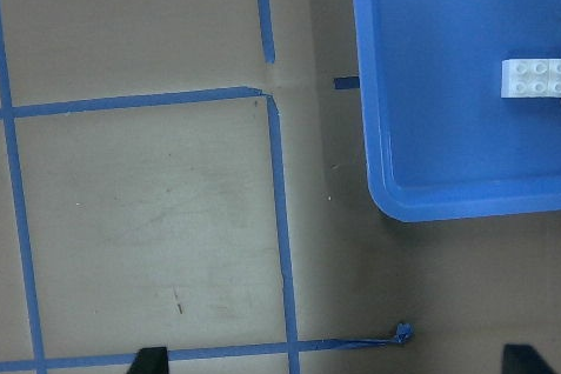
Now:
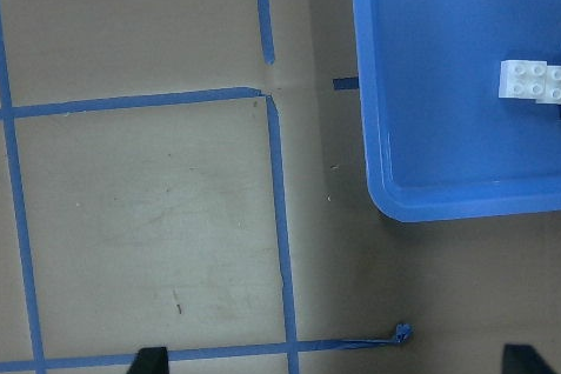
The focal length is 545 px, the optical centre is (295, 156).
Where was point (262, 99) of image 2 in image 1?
[263, 98]
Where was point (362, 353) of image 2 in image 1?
[363, 353]
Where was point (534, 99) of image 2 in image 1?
[537, 97]
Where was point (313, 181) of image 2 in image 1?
[314, 181]
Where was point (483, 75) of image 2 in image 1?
[485, 75]
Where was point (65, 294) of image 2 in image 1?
[65, 294]
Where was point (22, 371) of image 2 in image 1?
[23, 370]
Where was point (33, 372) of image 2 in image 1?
[34, 371]
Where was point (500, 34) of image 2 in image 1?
[501, 33]
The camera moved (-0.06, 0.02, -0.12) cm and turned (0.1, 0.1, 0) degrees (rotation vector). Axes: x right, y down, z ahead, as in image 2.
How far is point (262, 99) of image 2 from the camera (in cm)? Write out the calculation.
Same point in image 1: (263, 98)
Lens distortion: small
Corrected for the turn = (263, 98) rotated by (-0.1, -0.1, 0) degrees = (262, 99)
Disparity in x = 262 - 262 = 0 px, too small to triangulate
Estimated depth ~ 49.0 cm
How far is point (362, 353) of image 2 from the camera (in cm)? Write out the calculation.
Same point in image 1: (363, 353)
Lens distortion: small
Corrected for the turn = (363, 353) rotated by (-0.1, -0.1, 0) degrees = (362, 354)
Disparity in y = 354 - 353 = 1 px, too small to triangulate
Estimated depth ~ 51.1 cm
